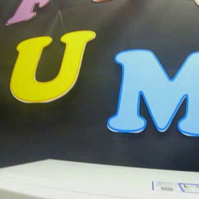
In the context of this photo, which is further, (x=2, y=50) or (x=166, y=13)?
(x=2, y=50)

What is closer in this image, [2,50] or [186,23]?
[186,23]

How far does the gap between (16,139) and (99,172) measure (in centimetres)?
40.4

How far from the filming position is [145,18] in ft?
2.275

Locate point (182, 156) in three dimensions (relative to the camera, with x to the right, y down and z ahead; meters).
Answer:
(0.218, 0.165, 0.506)

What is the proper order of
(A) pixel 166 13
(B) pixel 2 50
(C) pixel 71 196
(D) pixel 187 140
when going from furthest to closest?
(B) pixel 2 50 → (A) pixel 166 13 → (D) pixel 187 140 → (C) pixel 71 196

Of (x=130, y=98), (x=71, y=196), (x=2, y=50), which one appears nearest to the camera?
(x=71, y=196)

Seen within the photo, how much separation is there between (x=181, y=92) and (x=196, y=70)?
9.5 centimetres

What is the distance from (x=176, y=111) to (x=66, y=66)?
0.377 meters

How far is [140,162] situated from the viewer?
1.732 feet

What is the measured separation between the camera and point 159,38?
64.5 centimetres

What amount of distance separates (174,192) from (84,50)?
0.588 meters

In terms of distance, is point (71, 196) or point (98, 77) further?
point (98, 77)

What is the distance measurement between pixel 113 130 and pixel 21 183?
370 mm

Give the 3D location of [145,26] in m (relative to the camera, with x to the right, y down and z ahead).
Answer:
(0.137, -0.296, 0.678)

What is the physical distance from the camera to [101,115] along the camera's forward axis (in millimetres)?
598

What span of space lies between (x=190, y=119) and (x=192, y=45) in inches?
11.01

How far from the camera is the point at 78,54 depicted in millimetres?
692

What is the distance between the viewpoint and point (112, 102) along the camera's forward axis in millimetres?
603

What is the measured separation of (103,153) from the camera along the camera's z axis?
1.847ft

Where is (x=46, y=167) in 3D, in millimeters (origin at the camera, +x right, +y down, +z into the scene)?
(-104, 139, 377)

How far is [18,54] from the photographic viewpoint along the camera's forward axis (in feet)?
2.517

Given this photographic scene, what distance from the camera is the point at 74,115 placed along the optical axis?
2.038 feet
